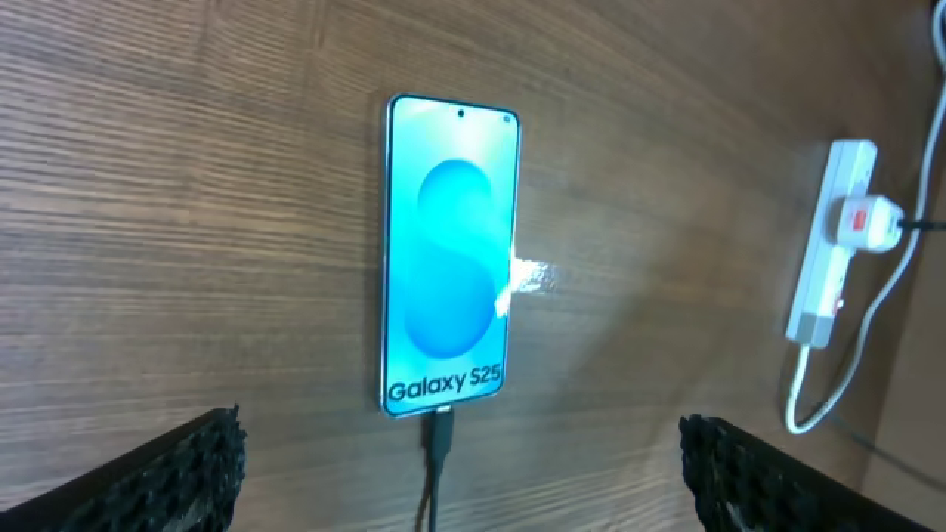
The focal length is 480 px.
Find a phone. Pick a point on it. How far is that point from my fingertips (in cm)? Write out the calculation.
Where the fingertips would meet: pixel (469, 436), depth ≈ 9.5 cm
Phone: pixel (451, 167), depth ≈ 21.7 cm
Ahead = object depth - fingertip depth = 21.7 - 9.5 = 12.2 cm
Right of the fingertips ≈ -0.9 cm
Down from the fingertips ≈ -7.9 cm
Total distance = √(ahead² + right² + down²) = √(12.2² + (-0.9)² + (-7.9)²) = 14.6 cm
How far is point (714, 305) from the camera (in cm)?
38.8
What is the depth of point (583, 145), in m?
0.274
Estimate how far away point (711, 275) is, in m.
0.377
